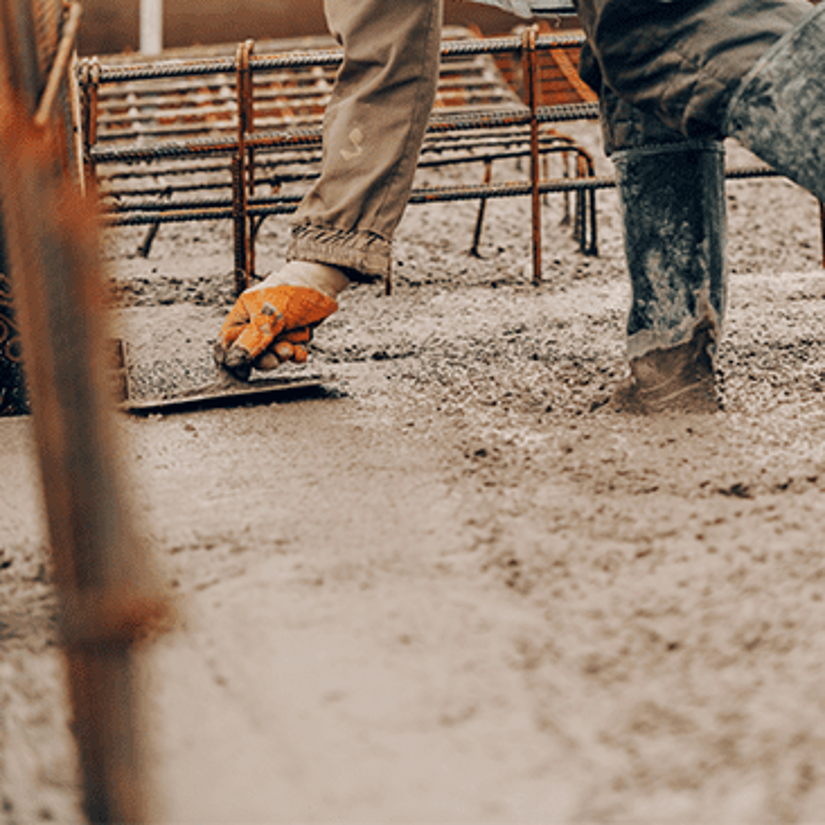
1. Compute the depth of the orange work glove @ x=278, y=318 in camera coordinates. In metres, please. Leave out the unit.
2.285
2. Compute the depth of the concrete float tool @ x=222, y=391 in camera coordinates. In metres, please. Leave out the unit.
2.298
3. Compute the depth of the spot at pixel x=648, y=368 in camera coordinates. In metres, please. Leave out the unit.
2.185
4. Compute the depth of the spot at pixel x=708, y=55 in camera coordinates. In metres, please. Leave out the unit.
1.830
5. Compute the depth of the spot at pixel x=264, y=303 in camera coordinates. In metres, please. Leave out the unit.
2.282
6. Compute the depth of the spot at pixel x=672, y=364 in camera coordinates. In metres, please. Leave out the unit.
2.174
